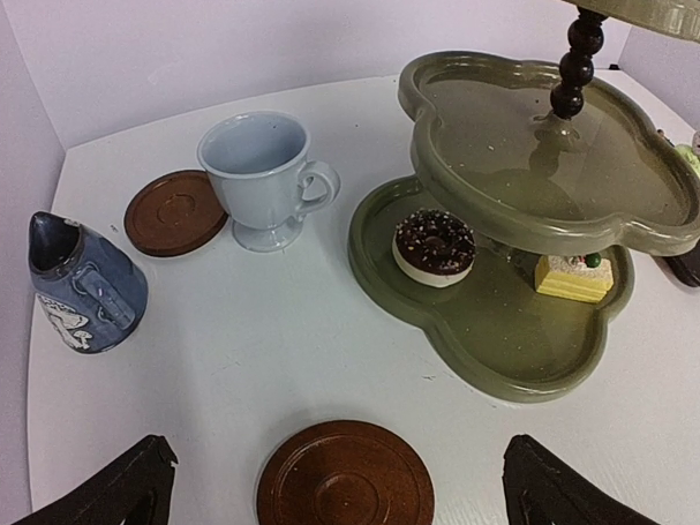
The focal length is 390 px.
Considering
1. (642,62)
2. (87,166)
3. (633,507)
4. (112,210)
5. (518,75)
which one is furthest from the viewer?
(642,62)

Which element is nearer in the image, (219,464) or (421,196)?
(219,464)

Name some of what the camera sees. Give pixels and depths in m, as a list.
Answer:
- mug [260, 175]: 0.258 m
- chocolate cake [434, 245]: 0.308 m
- yellow cake [573, 276]: 0.290 m
- pot [84, 285]: 0.228 m

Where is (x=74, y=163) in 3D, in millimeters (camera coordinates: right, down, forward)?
(-363, -131, 417)

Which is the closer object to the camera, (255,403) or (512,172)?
(512,172)

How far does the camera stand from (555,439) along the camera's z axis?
240mm

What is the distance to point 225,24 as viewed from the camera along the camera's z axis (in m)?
0.42

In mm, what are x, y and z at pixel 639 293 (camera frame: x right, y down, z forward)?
(292, 31, 320)

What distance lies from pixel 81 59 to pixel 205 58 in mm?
171

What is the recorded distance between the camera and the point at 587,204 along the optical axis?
0.20 m

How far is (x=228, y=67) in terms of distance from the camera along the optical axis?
0.47 m

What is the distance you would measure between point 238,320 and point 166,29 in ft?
1.25

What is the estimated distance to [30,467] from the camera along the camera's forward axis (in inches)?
7.98

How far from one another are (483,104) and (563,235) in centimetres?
14.0

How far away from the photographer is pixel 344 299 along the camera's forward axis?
1.022 feet

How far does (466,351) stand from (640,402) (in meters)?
0.17

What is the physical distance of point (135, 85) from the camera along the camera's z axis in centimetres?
43.5

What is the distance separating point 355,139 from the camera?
0.44 metres
